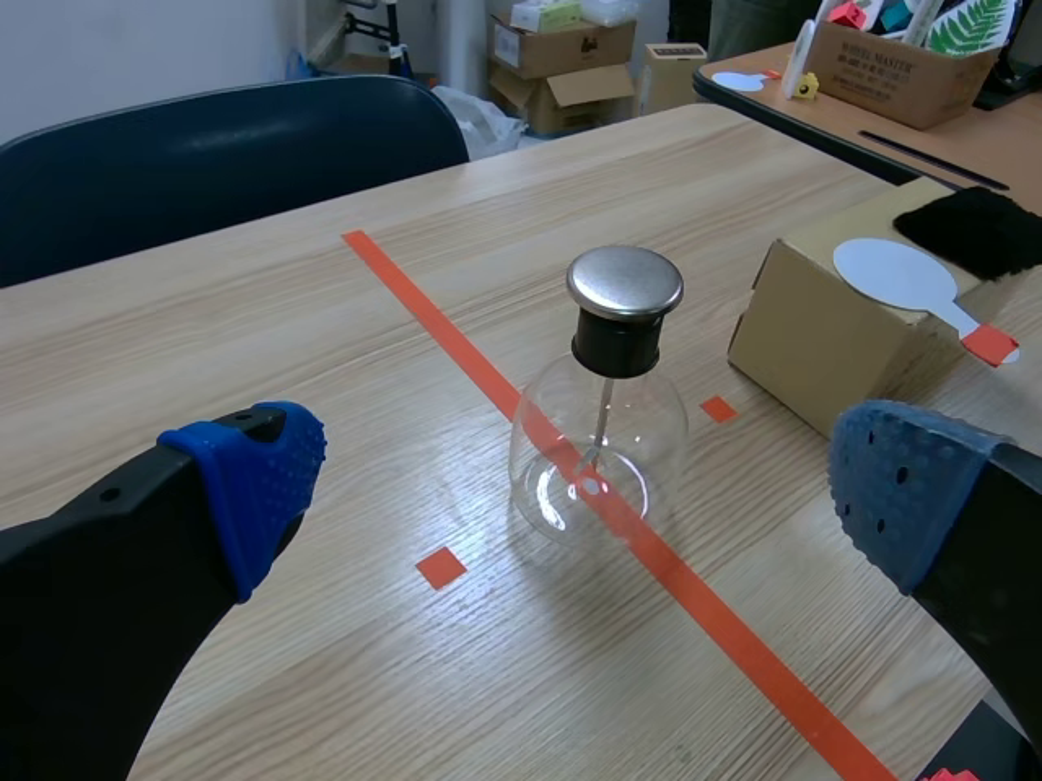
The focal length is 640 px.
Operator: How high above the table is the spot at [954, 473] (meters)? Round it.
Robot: It's 0.25 meters up.
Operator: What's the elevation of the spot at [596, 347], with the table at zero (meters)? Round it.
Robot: It's 0.13 meters up.
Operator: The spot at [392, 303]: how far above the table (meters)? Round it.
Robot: Its height is 0.00 meters.
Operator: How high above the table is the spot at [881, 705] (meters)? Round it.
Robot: It's 0.00 meters up.
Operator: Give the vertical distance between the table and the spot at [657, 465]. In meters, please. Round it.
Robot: Its height is 0.06 meters.
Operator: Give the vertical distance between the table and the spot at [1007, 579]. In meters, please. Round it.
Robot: Its height is 0.24 meters.
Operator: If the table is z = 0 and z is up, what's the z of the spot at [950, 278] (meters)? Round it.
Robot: Its height is 0.11 meters.
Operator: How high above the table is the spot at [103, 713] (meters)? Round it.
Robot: It's 0.23 meters up.
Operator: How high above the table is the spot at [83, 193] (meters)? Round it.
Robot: It's 0.04 meters up.
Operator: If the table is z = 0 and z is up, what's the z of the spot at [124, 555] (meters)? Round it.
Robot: Its height is 0.25 meters.
